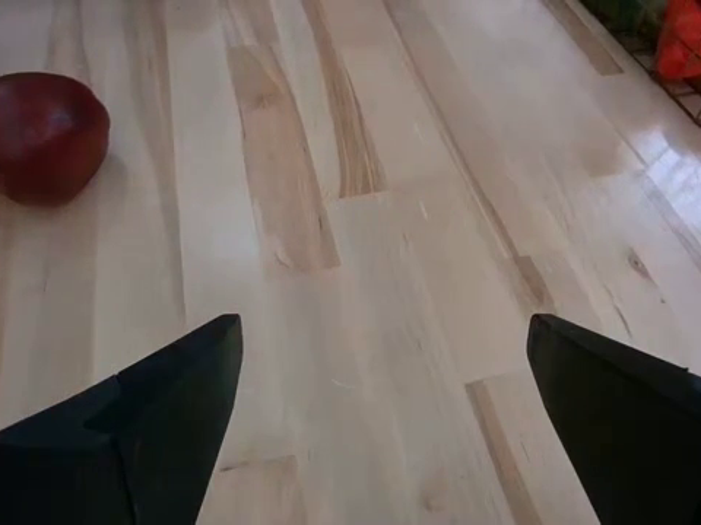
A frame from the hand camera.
* **foreground pick, the surface at column 433, row 410 vs the surface at column 94, row 452:** the surface at column 94, row 452
* **estimated depth of the surface at column 609, row 425:** 8 cm
* **distance from camera to the surface at column 634, row 80:** 37 cm
* **the surface at column 484, row 458 z-depth:** 22 cm
* **the surface at column 225, row 355 z-depth:** 9 cm
* **depth at the surface at column 507, row 340:** 25 cm
* **estimated 3D distance, the surface at column 94, row 452 to the surface at column 609, row 425:** 8 cm
* **Euclidean the surface at column 634, row 80–the surface at column 433, row 410:** 32 cm
